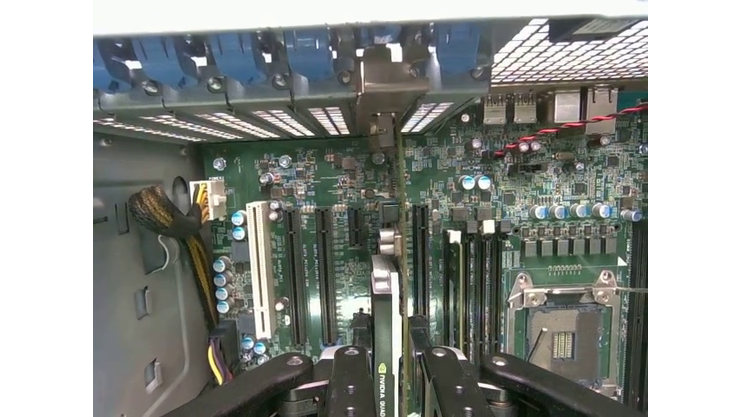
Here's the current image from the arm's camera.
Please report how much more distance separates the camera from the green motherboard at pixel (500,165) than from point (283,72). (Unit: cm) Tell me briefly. Roughly 11.3 cm.
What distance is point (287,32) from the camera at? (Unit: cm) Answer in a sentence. It's 9.0 cm away.
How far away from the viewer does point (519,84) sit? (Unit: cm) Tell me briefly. 17.6 cm or so.
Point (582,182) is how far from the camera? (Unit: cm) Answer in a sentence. Its depth is about 21.8 cm.
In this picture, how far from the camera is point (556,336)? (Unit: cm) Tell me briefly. Approximately 22.8 cm.
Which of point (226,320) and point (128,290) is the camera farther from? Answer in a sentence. It's point (226,320).
